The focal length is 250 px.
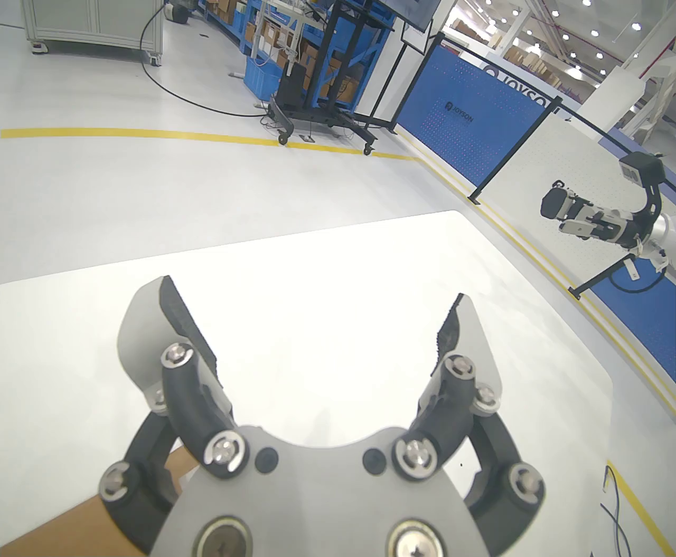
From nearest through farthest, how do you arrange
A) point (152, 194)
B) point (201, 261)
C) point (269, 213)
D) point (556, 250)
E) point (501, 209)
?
point (201, 261) < point (152, 194) < point (269, 213) < point (556, 250) < point (501, 209)

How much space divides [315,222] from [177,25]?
417.3 cm

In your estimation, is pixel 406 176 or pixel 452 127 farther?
pixel 452 127

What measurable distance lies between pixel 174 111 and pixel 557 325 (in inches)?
91.97

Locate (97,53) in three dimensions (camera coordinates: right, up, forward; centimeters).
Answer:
(-188.9, 193.8, 186.5)

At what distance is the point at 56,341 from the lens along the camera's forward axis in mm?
194

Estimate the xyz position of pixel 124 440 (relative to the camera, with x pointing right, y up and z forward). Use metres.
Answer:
(-0.147, -0.117, 0.177)

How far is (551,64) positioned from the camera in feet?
10.866

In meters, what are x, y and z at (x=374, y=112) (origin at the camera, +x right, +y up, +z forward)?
(0.657, 2.169, 3.135)

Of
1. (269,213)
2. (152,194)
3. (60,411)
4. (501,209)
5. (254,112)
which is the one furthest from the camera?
(501,209)

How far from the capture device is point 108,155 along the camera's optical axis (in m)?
1.172

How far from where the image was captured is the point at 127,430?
0.594 ft

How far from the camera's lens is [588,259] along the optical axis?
2.244m

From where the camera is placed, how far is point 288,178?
1.693 m

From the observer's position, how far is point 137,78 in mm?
1800

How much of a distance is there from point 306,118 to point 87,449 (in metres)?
2.576

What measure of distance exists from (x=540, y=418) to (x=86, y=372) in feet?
1.909

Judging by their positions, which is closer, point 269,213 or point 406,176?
point 269,213

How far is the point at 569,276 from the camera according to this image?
2410 mm

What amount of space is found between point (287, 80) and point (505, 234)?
8.463 ft

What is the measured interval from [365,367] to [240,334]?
5.97 inches

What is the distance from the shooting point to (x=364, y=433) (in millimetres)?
254

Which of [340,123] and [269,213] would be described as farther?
[340,123]
